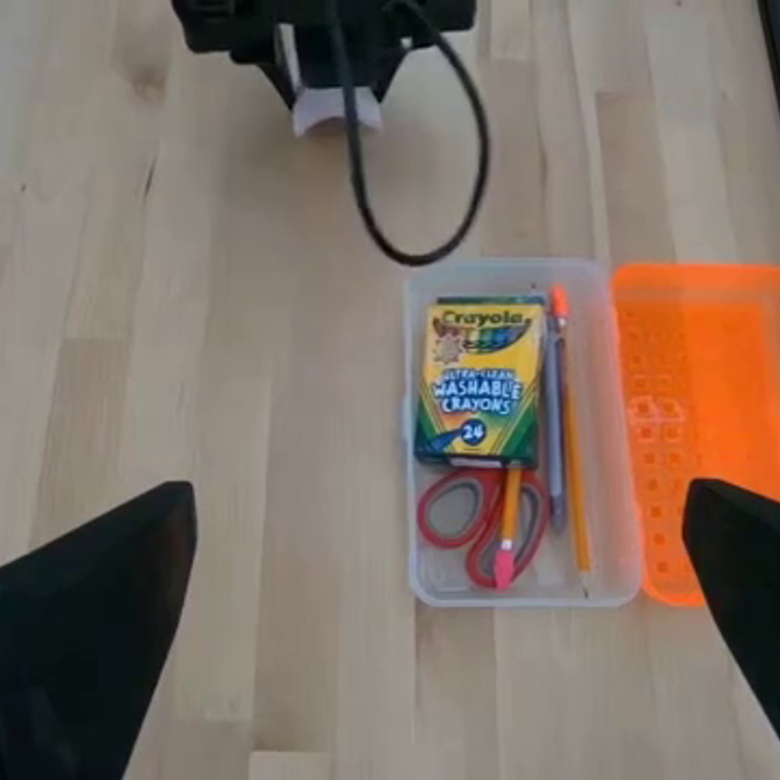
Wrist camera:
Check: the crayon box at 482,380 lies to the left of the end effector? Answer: no
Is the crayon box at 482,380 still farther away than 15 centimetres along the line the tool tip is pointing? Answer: yes
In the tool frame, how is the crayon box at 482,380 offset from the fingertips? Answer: right by 5.6 centimetres, down by 8.8 centimetres and forward by 30.2 centimetres
